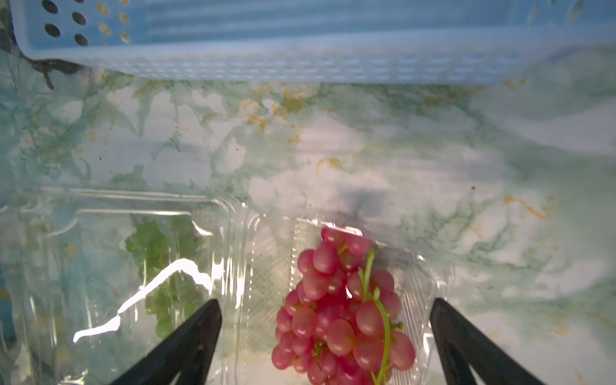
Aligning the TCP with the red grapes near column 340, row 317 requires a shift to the right.
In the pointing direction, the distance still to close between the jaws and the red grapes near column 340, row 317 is 3.4 centimetres.
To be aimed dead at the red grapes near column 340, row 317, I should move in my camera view down.
